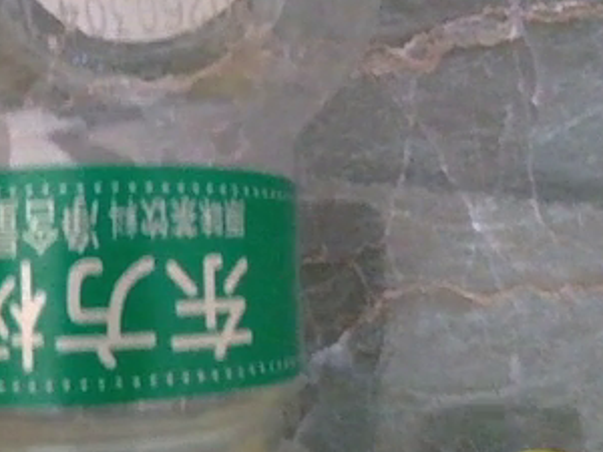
the spot at pixel (x=503, y=404) or the spot at pixel (x=131, y=268) nearer to camera
Answer in a sentence. Answer: Out of the spot at pixel (x=503, y=404) and the spot at pixel (x=131, y=268), closest to the camera is the spot at pixel (x=131, y=268).
Less than 6 centimetres from the camera: is that where the spot at pixel (x=509, y=183) is? Answer: no
Which of the spot at pixel (x=356, y=137) and the spot at pixel (x=216, y=207) is at the greater distance from the camera? Answer in a sentence. Answer: As for the spot at pixel (x=356, y=137) and the spot at pixel (x=216, y=207), the farther away is the spot at pixel (x=356, y=137).
What is the distance between the camera and the spot at pixel (x=447, y=436)? Answer in a sentence. Answer: The depth of the spot at pixel (x=447, y=436) is 10.9 centimetres.
Measure the spot at pixel (x=503, y=404) to the spot at pixel (x=131, y=268), straight line. Answer in a sentence. Answer: The real-world distance between the spot at pixel (x=503, y=404) and the spot at pixel (x=131, y=268) is approximately 6.6 centimetres.
What's the range from the camera to the spot at pixel (x=569, y=201)? Answer in a sentence. Answer: Relative to the camera, the spot at pixel (x=569, y=201) sits at a depth of 11.2 centimetres.
